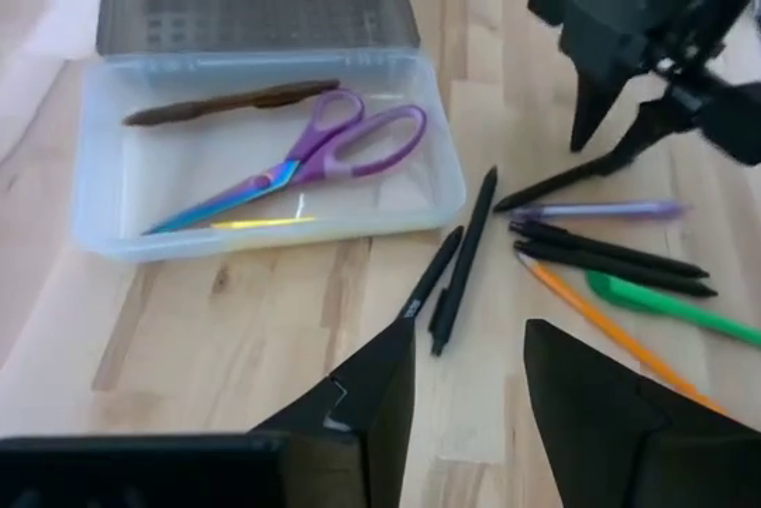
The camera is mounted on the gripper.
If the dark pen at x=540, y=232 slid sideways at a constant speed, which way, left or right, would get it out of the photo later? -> left
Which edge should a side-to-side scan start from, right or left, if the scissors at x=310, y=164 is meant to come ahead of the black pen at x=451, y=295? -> left
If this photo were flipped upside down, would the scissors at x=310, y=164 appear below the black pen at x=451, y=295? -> yes
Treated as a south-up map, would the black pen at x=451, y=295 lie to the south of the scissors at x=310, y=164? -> no
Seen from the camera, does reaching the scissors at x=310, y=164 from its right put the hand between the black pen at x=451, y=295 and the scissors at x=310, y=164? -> yes
